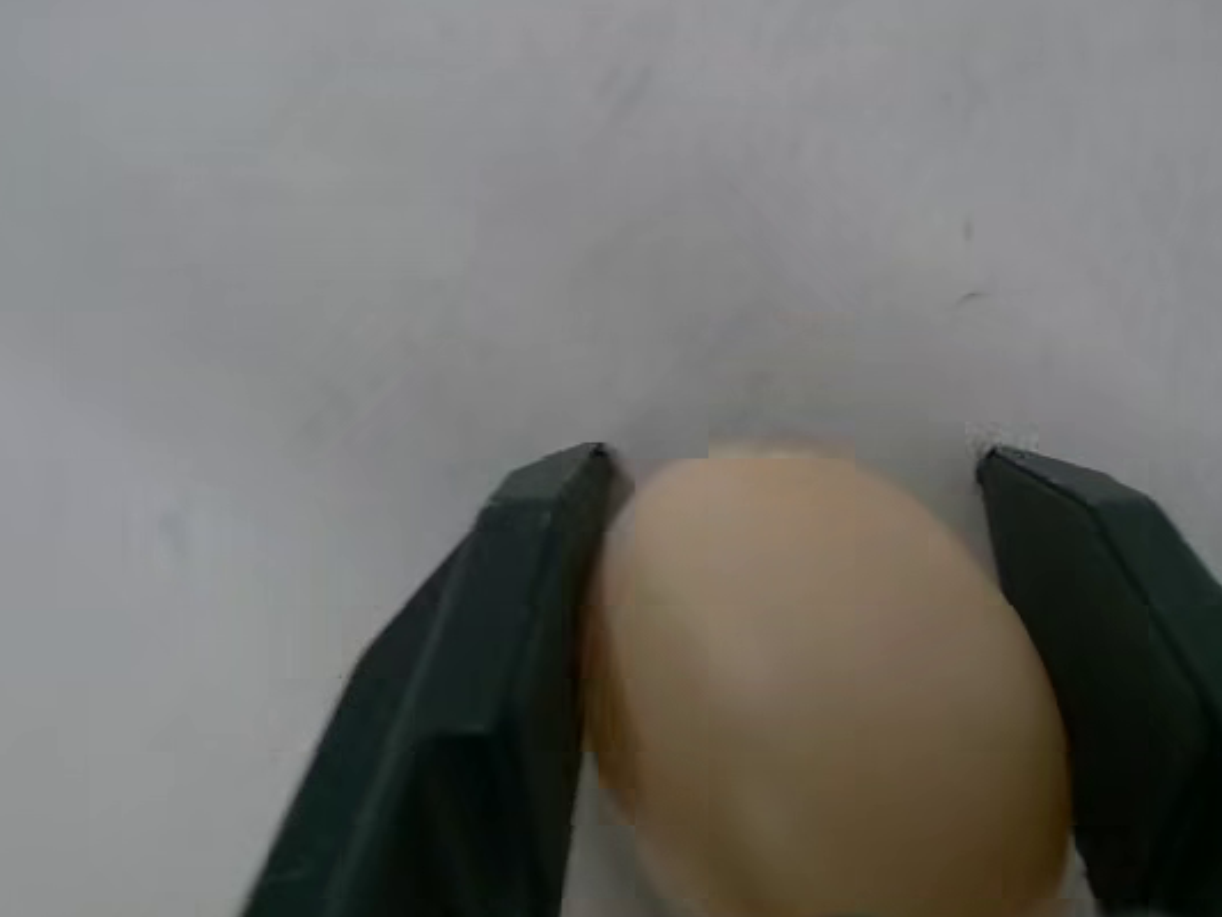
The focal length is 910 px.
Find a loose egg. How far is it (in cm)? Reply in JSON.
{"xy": [812, 684], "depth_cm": 6.7}
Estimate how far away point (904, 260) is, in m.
0.109
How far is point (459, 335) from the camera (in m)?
0.108
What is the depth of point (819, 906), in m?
0.064
